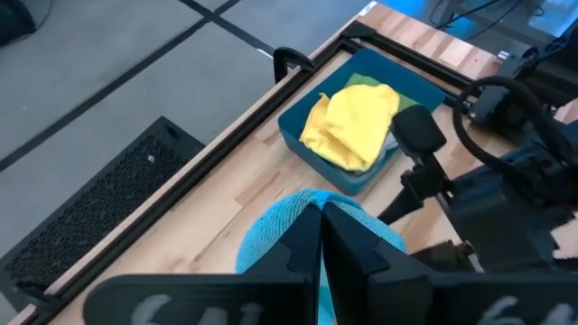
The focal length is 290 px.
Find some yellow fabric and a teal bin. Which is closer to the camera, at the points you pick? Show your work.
Yellow fabric: at (344, 134), depth ≈ 45.8 cm
Teal bin: at (368, 63), depth ≈ 59.3 cm
Comparison: 45.8 < 59.3
Closer: yellow fabric
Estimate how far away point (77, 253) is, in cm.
73.9
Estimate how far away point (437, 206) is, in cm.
48.6
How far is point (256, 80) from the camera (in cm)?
176.9
